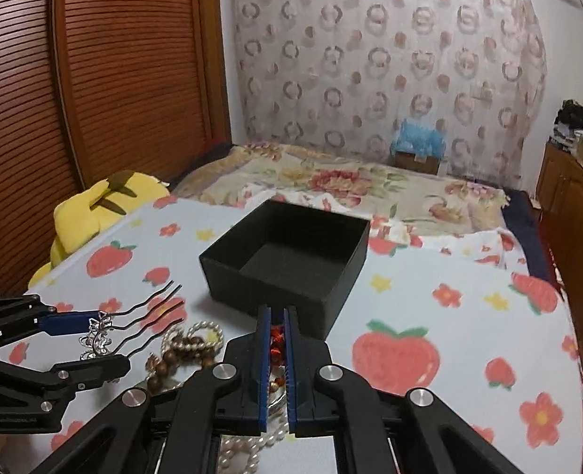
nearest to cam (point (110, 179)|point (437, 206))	point (110, 179)
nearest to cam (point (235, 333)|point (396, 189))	point (235, 333)
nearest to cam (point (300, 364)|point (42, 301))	point (300, 364)
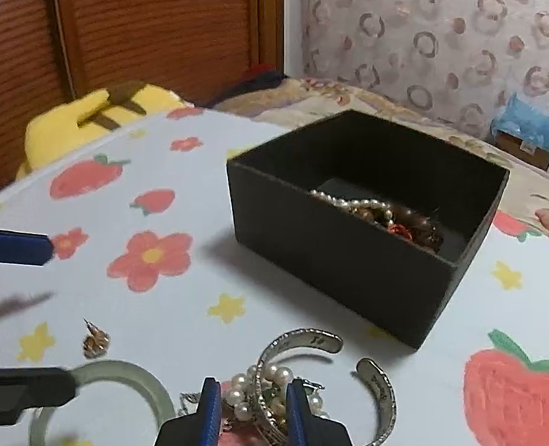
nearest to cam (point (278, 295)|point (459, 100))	point (278, 295)
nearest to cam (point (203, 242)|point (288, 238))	point (288, 238)
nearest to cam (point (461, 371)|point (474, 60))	point (461, 371)
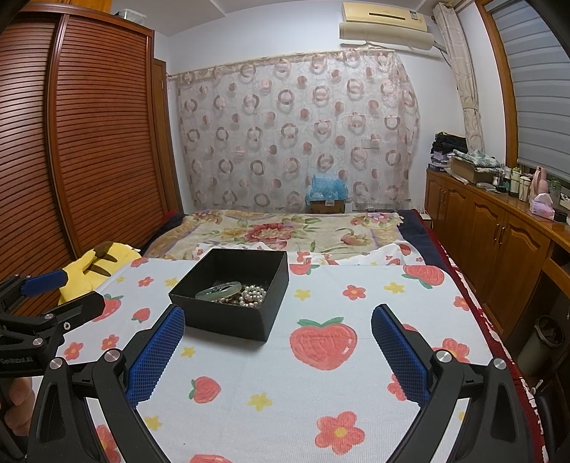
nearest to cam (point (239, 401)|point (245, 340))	point (239, 401)
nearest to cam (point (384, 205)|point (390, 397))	point (390, 397)
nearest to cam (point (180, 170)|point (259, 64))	point (259, 64)
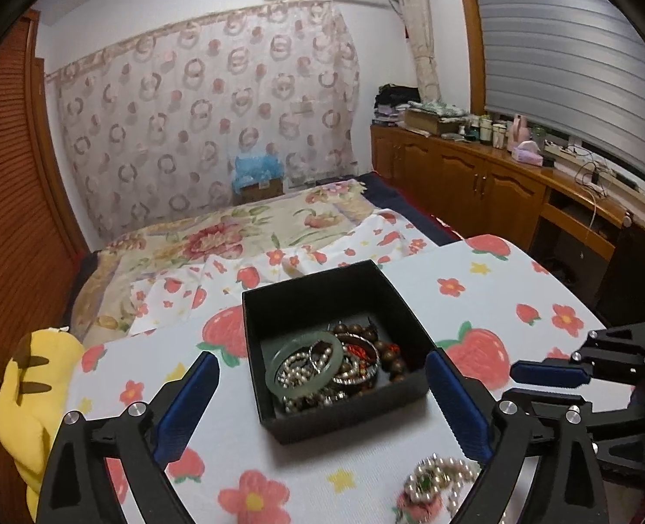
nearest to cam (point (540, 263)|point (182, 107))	point (540, 263)
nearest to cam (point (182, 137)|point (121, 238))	point (121, 238)
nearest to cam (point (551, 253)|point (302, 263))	point (302, 263)
